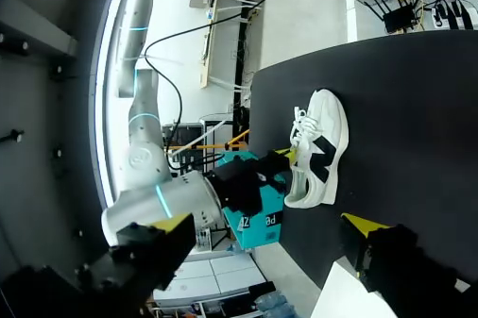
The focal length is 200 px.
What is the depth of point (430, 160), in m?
0.248
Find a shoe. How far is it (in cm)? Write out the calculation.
Location: (319, 132)
Edge pixels: (313, 206), (324, 89)
Size in pixels = sqrt((324 - 313)^2 + (206 - 89)^2) = 118 px
Actual size: about 27.6 cm
Distance from the camera = focal length * actual size / size in pixels = 200 * 27.6 / 118 = 46.8 cm
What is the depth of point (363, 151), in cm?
38.9
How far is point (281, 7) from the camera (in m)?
2.110
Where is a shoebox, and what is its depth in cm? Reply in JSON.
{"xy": [254, 231], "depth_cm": 67.8}
